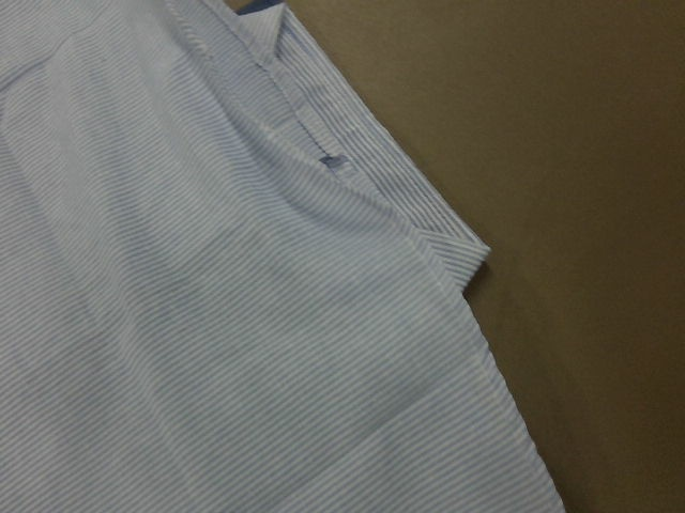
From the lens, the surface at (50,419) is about 0.22 m away.
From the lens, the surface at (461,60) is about 0.24 m away.
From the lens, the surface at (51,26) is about 0.27 m away.
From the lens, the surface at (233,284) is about 0.22 m away.
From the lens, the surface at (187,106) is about 0.24 m away.
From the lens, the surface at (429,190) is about 0.23 m away.
